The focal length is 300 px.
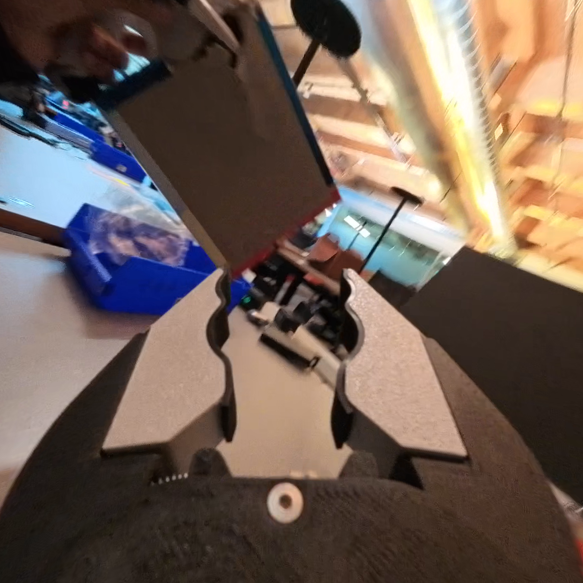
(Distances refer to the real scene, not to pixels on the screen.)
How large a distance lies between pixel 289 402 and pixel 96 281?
1.188ft

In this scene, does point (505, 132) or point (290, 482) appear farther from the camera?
point (505, 132)

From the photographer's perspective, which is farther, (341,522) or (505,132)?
(505,132)

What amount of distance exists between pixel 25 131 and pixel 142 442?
165.3 centimetres

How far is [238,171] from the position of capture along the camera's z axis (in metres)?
0.324

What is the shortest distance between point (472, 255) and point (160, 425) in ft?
2.155

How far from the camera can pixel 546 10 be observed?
2535 mm

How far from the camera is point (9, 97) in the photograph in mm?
1527

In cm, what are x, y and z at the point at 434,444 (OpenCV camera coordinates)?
(3.0, 3.2, 6.3)

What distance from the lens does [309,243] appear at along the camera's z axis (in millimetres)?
3589

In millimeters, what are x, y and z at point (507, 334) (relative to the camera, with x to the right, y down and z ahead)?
(348, 71, 492)

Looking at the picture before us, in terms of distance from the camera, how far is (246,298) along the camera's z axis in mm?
804

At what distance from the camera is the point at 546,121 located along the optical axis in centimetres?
355.7

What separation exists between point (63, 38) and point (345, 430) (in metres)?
0.336

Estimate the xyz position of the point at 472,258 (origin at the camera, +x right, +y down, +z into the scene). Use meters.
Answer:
(0.347, -0.061, 0.588)

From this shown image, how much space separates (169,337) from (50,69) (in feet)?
0.956

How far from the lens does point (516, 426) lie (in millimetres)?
423

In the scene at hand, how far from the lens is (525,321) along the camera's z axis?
1.615 feet

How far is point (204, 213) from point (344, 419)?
0.975ft

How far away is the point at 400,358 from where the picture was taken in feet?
0.274
